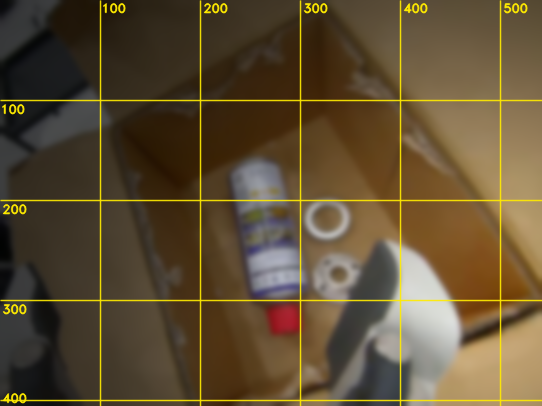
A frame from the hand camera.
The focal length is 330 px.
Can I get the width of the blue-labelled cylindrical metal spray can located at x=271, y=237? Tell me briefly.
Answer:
About 6.1 cm.
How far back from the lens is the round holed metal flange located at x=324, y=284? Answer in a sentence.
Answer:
The camera is 37.4 cm from the round holed metal flange located at x=324, y=284.
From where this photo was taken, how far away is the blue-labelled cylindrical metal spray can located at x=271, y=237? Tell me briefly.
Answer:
35.6 cm, roughly.
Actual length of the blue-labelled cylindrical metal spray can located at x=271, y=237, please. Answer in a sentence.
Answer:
I'd put the blue-labelled cylindrical metal spray can located at x=271, y=237 at 19.7 cm.
